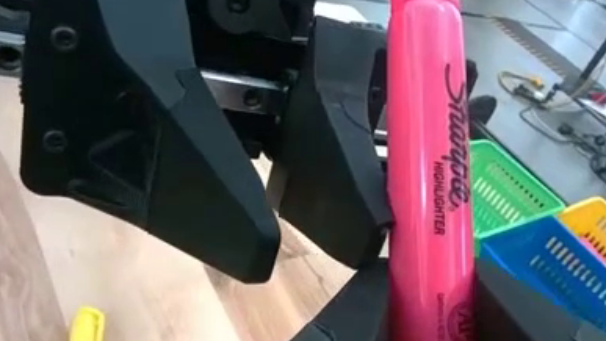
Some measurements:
Operator: The point at (x=445, y=50) vs the point at (x=25, y=226), which is nearer the lens?
Options: the point at (x=445, y=50) | the point at (x=25, y=226)
Robot: the point at (x=445, y=50)
Operator: camera to the point at (x=423, y=114) distance pls
Options: 100 mm | 179 mm
Robot: 100 mm
Operator: Need depth of the point at (x=202, y=182) from the camera.
Options: 98 mm | 46 mm | 448 mm | 209 mm
Robot: 98 mm
Operator: What is the distance between the camera and the point at (x=163, y=86)?
Options: 329 mm | 570 mm | 110 mm | 190 mm
Robot: 110 mm
